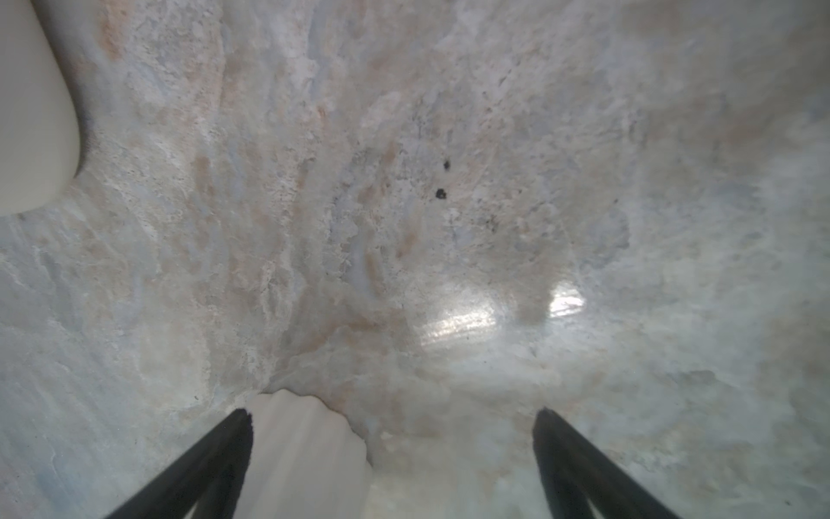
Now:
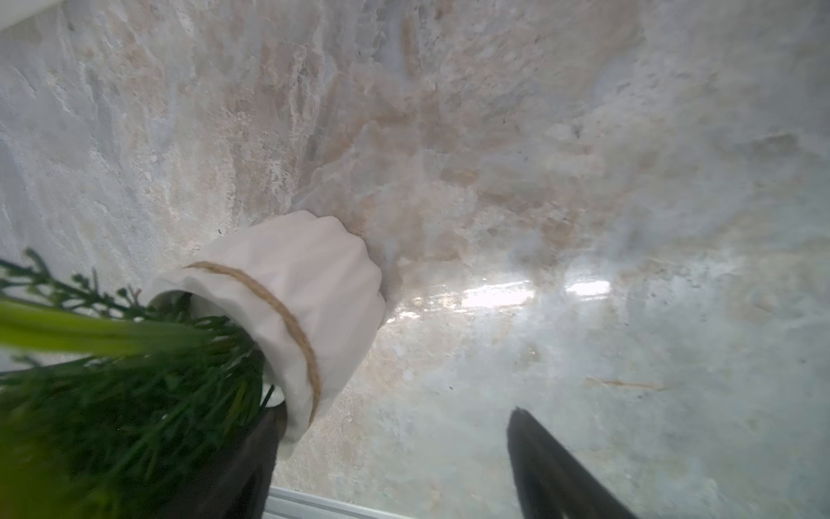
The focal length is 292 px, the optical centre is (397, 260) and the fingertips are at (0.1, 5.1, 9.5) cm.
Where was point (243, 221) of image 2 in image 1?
[221, 391]
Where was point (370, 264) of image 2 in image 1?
[354, 438]
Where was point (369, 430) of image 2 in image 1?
out of view
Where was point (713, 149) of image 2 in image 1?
[649, 374]
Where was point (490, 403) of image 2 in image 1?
out of view
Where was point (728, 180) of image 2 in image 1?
[664, 397]
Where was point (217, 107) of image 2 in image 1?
[186, 298]
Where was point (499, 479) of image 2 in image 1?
out of view
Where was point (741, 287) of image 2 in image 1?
[688, 474]
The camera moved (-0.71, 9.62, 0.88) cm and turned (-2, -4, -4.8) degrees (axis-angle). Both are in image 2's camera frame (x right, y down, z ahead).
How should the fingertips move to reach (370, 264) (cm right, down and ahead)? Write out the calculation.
In image 1: (354, 438)
Lens distortion: small
Without the rotation = (354, 438) rotated by (2, 4, 4.8) degrees = (361, 420)
Parallax in y = 420 - 264 = 156 px
Pixels from centre = 420 - 260 = 160 px
Depth = (focal length * move down - pixels from centre * move ahead) / parallax = (292 * 9.62 - 160 * 0.88) / 156 = (2809.04 - 140.8) / 156 = 2668.24 / 156 = 17.1 cm
Right of the camera = (x - centre x) * depth / focal length = (370 - 397) * 17.1 / 292 = -1.6 cm
Down from the camera = (y - centre y) * depth / focal length = (264 - 260) * 17.1 / 292 = 0.2 cm
Offset = (right, down, depth) - fingertips = (-1.6, 0.2, 17.1) - (0.1, 5.1, 9.5) = (-1.7, -4.9, 7.6) cm
Would the fingertips close on that exact spot? no
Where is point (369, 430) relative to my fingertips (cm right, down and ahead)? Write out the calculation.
In image 1: out of view, so can't triangulate
Depth by eye ~ 24.7 cm
Right of the camera ~ -2.4 cm
Down from the camera ~ 13.5 cm
Offset = (right, down, depth) - fingertips = (-2.4, 13.5, 24.7) - (0.1, 5.1, 9.5) = (-2.5, 8.4, 15.2) cm
Would the fingertips close on that exact spot? no
